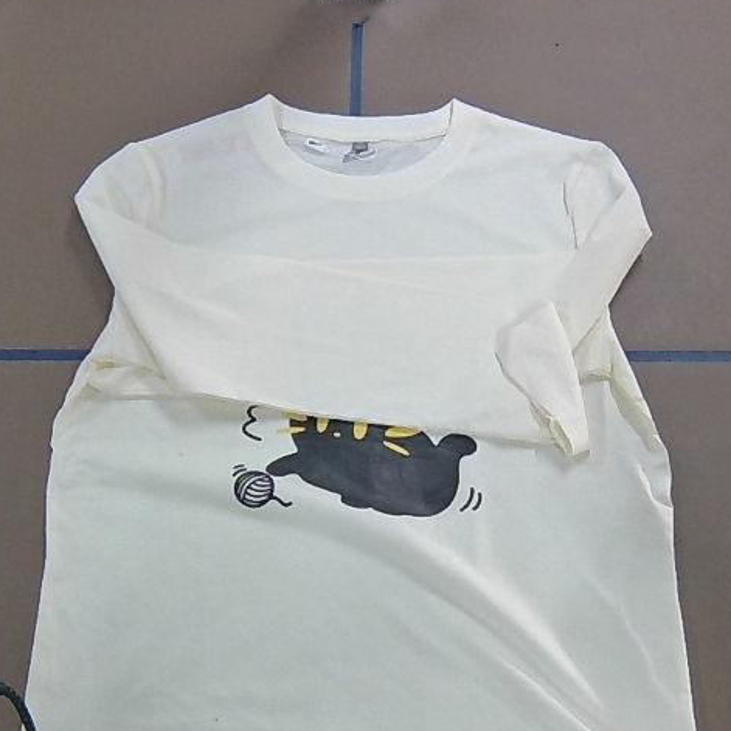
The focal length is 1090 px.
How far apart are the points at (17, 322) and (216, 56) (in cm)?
31.9
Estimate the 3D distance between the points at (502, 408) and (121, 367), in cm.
30.9
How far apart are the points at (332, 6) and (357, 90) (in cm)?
9.9
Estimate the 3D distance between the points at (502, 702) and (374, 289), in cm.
35.6
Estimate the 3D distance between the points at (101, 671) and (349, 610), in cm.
18.8
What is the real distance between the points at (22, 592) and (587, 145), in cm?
61.2
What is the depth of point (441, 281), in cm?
92.6
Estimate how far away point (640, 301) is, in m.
0.919
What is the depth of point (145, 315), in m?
0.877
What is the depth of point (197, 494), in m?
0.851
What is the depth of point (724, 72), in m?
1.009
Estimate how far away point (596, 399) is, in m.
0.877
